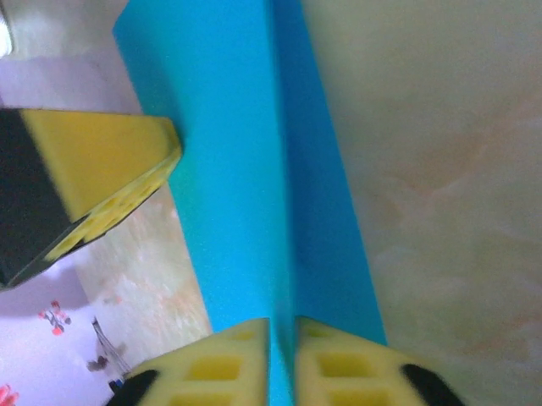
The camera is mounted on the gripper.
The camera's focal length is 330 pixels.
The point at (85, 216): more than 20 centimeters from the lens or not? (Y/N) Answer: N
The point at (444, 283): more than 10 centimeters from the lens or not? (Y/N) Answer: N
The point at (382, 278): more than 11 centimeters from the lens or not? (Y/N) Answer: N
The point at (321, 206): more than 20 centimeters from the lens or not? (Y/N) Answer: N
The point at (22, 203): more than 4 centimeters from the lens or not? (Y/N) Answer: Y
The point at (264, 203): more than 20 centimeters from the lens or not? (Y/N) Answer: N
